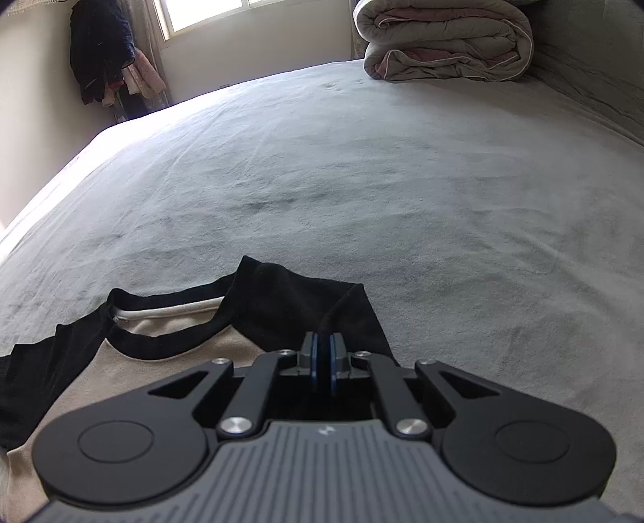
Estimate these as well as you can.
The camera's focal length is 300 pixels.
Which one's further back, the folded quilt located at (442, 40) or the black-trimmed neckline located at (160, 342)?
The folded quilt is further away.
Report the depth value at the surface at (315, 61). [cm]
Roughly 185.2cm from the viewpoint.
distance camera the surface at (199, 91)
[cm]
I'd say 196.0cm.
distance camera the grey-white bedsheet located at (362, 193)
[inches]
Close to 11.5in.
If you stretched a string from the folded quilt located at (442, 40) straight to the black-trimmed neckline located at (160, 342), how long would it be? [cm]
87.2cm
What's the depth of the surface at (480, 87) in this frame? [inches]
Its depth is about 21.2in.
